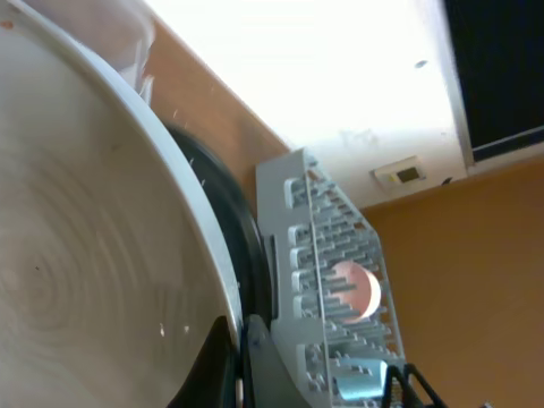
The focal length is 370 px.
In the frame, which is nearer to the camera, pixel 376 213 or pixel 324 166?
pixel 324 166

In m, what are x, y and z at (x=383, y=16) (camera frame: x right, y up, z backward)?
(0.188, 0.318, -0.637)

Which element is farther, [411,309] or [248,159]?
[411,309]

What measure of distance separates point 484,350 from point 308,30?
0.870 metres

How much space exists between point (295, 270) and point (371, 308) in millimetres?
218

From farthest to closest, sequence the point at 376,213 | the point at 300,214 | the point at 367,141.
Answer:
the point at 376,213
the point at 367,141
the point at 300,214

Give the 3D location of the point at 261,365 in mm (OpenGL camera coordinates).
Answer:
(-2, -30, -67)

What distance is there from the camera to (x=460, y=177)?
116.6 centimetres

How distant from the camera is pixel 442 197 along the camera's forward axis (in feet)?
3.827

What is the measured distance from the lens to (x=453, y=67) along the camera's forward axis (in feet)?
2.498

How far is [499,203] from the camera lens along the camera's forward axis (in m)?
1.083

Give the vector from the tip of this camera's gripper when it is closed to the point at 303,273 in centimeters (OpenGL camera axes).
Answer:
(5.7, -7.8, -50.3)

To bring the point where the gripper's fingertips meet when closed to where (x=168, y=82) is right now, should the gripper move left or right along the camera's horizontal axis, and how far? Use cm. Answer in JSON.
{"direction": "left", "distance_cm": 15.1}

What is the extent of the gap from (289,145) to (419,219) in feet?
1.674

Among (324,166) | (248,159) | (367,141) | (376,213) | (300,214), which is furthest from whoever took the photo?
(376,213)

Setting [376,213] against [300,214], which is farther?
[376,213]

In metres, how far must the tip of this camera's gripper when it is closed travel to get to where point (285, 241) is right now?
0.539

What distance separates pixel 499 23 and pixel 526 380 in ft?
2.565

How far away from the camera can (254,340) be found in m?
0.077

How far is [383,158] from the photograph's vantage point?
3.388ft

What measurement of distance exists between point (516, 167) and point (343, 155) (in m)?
0.526

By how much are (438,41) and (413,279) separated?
0.666m

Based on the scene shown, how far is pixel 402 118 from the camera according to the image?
890 mm

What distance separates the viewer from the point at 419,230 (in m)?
1.156

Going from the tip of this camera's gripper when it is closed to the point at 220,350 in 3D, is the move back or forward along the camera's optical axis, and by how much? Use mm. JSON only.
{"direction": "back", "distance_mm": 22}

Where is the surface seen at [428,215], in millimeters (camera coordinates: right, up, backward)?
(476, -37, -1162)

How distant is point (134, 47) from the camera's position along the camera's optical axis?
358 millimetres
